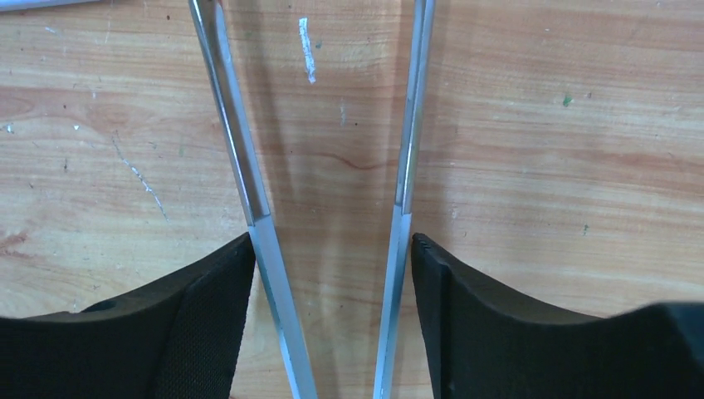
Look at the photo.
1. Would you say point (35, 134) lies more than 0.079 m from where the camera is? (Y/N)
Y
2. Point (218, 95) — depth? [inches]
5.6 in.
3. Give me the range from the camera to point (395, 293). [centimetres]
It's 15.4 cm away.
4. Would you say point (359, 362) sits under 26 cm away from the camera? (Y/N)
Y
